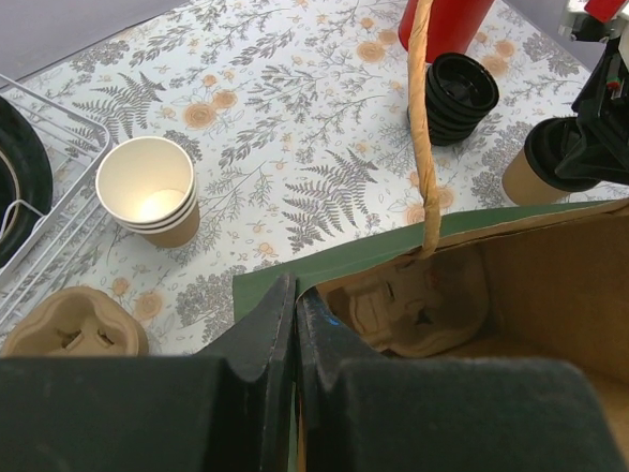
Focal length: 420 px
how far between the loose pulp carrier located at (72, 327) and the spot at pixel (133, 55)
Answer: 38 centimeters
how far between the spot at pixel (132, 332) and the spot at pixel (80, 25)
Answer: 45 centimeters
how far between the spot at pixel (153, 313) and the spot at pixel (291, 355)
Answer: 41 centimeters
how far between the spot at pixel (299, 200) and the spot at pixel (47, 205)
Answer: 28 centimeters
